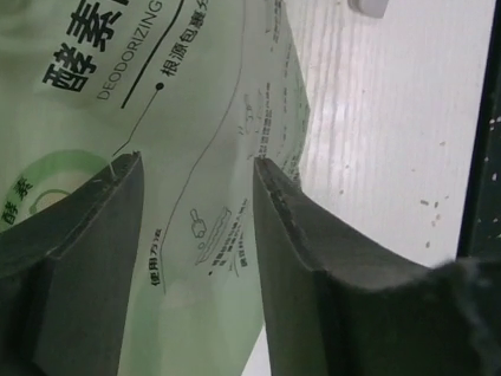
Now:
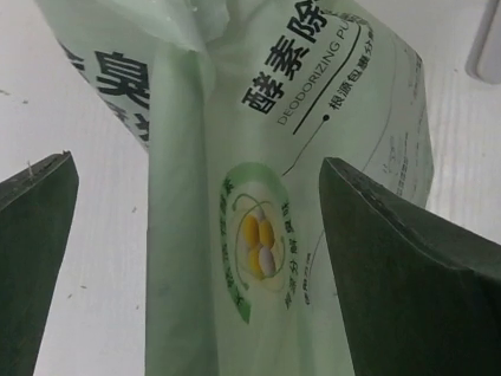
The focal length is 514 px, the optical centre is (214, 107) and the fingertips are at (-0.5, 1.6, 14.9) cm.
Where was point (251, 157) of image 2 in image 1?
[63, 144]
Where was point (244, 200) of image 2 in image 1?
[49, 197]
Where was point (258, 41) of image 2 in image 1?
[52, 8]
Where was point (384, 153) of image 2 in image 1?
[238, 113]
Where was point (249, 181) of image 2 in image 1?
[58, 173]
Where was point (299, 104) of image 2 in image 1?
[121, 75]
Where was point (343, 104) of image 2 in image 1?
[179, 69]
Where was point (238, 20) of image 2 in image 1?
out of view
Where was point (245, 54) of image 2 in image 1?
[37, 26]
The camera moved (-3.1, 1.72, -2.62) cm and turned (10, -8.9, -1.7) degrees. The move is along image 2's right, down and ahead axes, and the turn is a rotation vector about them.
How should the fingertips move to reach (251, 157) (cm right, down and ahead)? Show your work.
Same point in image 1: (63, 144)
Lens distortion: small
Corrected for the turn = (63, 144) rotated by (-10, 8.9, 1.7) degrees = (142, 230)
Shift in x = 142 - 251 = -109 px
Pixels from centre = 142 - 214 = -72 px
Depth = (focal length · move right - pixels from centre · move ahead) / shift = (514 · (-3.1) - (-72) · (-2.62)) / (-109) = (-1593.4 - 188.64) / (-109) = -1782.04 / (-109) = 16.3 cm
Right of the camera = (x - centre x) · depth / focal length = (251 - 214) · 16.3 / 514 = 1.2 cm
Down from the camera = (y - centre y) · depth / focal length = (157 - 107) · 16.3 / 514 = 1.6 cm
Offset = (right, down, depth) - fingertips = (1.2, 1.6, 16.3) - (-0.5, 1.6, 14.9) = (1.7, 0.0, 1.4) cm
Between the fingers? maybe
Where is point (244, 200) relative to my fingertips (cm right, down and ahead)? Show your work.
Same point in image 1: (49, 197)
Lens distortion: small
Corrected for the turn = (49, 197) rotated by (-10, 8.9, 1.7) degrees = (124, 284)
Shift in x = 124 - 244 = -120 px
Pixels from centre = 124 - 214 = -90 px
Depth = (focal length · move right - pixels from centre · move ahead) / shift = (514 · (-3.1) - (-90) · (-2.62)) / (-120) = (-1593.4 - 235.8) / (-120) = -1829.2 / (-120) = 15.2 cm
Right of the camera = (x - centre x) · depth / focal length = (244 - 214) · 15.2 / 514 = 0.9 cm
Down from the camera = (y - centre y) · depth / focal length = (200 - 107) · 15.2 / 514 = 2.8 cm
Offset = (right, down, depth) - fingertips = (0.9, 2.8, 15.2) - (-0.5, 1.6, 14.9) = (1.4, 1.2, 0.3) cm
Between the fingers? yes
